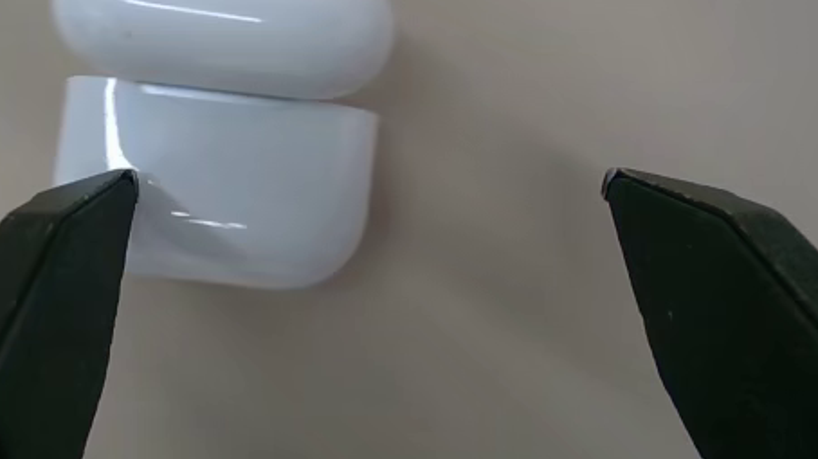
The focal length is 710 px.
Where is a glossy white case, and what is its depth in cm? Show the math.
Position in the image: (254, 182)
Edge pixels: (56, 168), (367, 204)
Size in pixels = √((367 - 56)² + (204 - 168)²) = 313 px
Physical size ≈ 4.8 cm
Distance = focal length · physical size / size in pixels = 710 · 4.8 / 313 = 10.9 cm
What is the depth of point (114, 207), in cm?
9.1
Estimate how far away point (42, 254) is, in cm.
7.0
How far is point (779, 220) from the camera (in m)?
0.074
